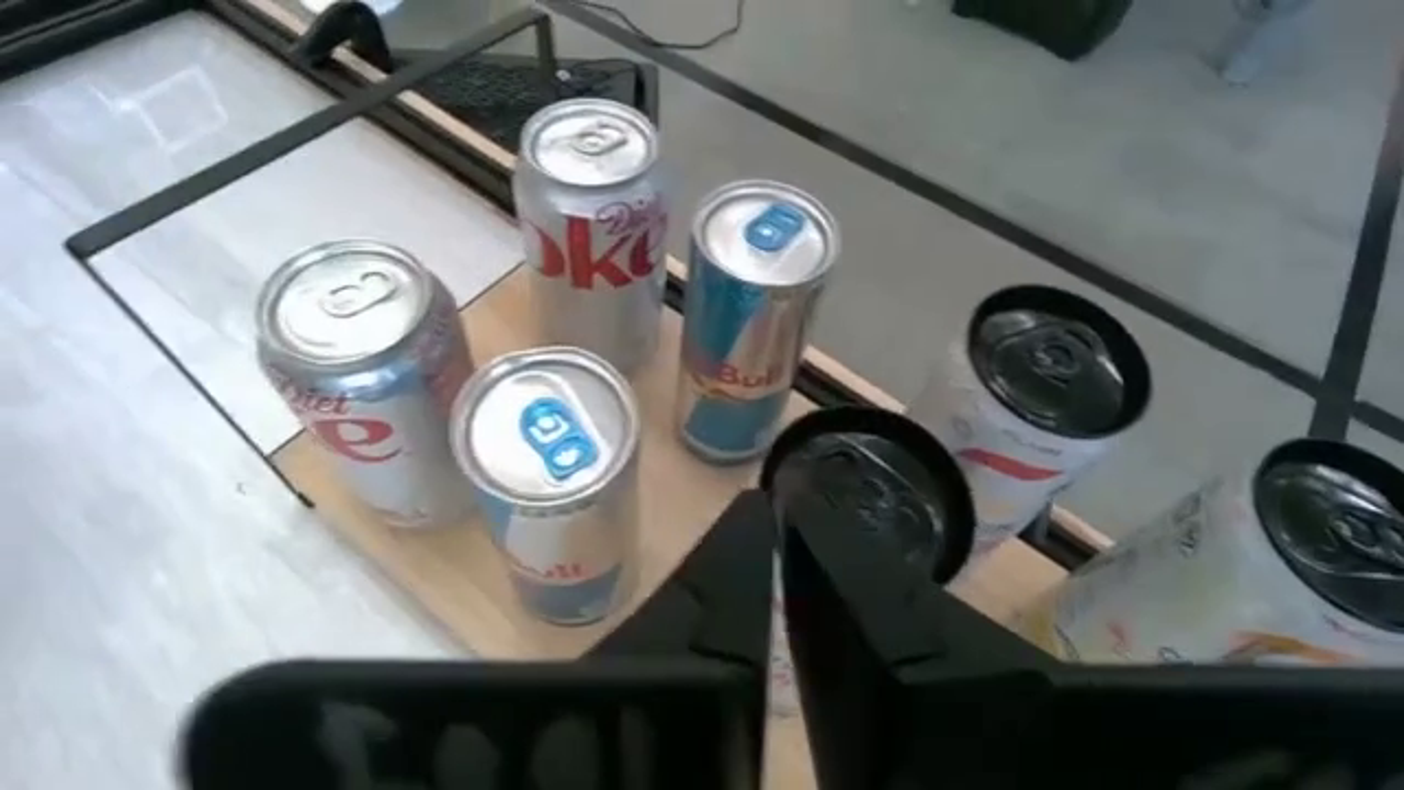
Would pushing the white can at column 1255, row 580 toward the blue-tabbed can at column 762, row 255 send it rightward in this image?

no

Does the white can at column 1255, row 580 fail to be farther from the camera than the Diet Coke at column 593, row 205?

yes

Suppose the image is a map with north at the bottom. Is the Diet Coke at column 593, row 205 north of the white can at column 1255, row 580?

no

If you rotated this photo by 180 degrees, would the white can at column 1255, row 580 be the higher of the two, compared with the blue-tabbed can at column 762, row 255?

yes

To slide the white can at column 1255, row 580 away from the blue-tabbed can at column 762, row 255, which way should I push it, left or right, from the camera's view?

right

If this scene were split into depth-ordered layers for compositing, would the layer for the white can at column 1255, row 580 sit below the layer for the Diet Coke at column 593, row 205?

no

